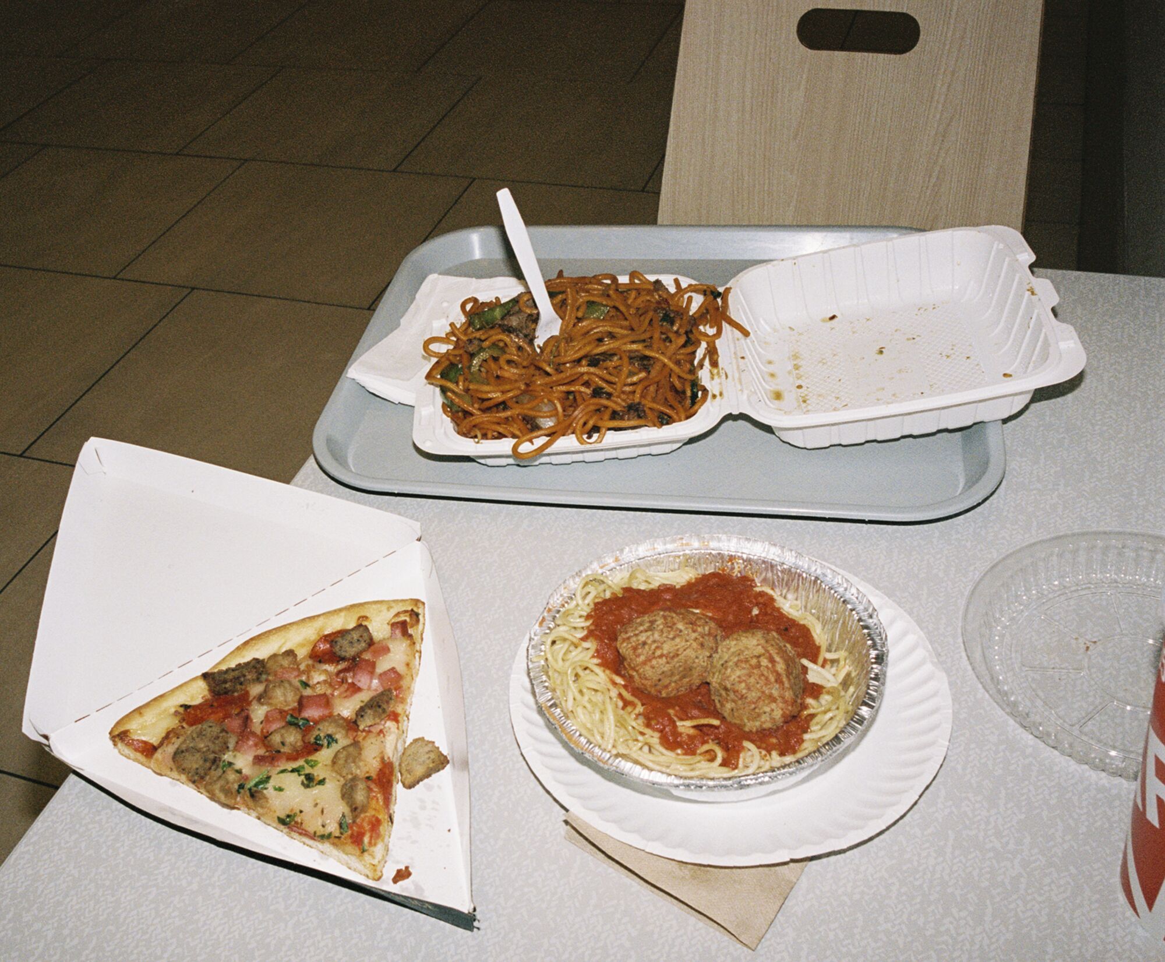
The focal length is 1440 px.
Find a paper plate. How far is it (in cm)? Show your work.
Position in the image: (779, 813)
Opposite edges: (559, 803), (947, 743)
Size in pixels = √((947 - 559)² + (803 - 743)²) = 393 px
True size ≈ 18.4 cm
Distance from the camera = focal length × true size / size in pixels = 1440 × 18.4 / 393 = 67.4 cm
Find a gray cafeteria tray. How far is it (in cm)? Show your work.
Position in the image: (680, 473)
Opposite edges: (354, 356), (1002, 454)
Size in pixels = √((1002 - 354)² + (454 - 356)²) = 655 px
True size ≈ 39.4 cm
Distance from the camera = focal length × true size / size in pixels = 1440 × 39.4 / 655 = 86.6 cm
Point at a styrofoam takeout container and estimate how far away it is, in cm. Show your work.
Position in the image: (826, 349)
Opposite edges: (348, 373), (1065, 326)
Size in pixels = √((1065 - 348)² + (373 - 326)²) = 719 px
True size ≈ 44.2 cm
Distance from the camera = focal length × true size / size in pixels = 1440 × 44.2 / 719 = 88.5 cm
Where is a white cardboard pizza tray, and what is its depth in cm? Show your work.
Position in the image: (208, 599)
Opposite edges: (65, 504), (467, 823)
Size in pixels = √((467 - 65)² + (823 - 504)²) = 513 px
True size ≈ 27.8 cm
Distance from the camera = focal length × true size / size in pixels = 1440 × 27.8 / 513 = 78.0 cm
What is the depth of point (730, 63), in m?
1.06
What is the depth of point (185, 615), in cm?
78.7
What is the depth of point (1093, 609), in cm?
74.2
